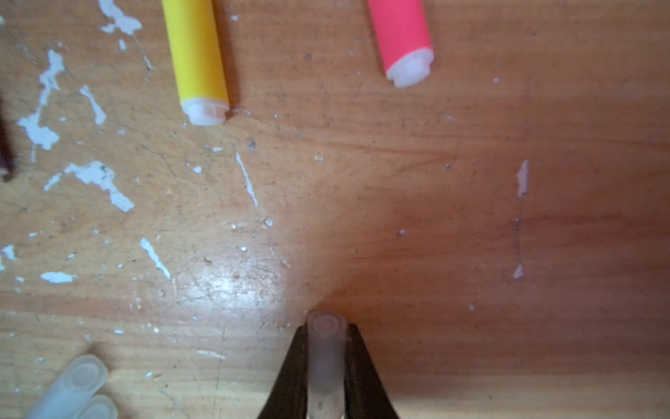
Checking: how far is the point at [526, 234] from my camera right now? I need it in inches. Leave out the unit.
3.5

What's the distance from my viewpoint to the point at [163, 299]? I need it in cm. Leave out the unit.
10.0

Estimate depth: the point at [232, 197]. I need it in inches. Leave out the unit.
3.7

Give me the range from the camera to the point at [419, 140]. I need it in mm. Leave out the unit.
87

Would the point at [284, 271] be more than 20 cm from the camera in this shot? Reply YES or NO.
NO

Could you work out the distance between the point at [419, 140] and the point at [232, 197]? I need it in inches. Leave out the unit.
3.0

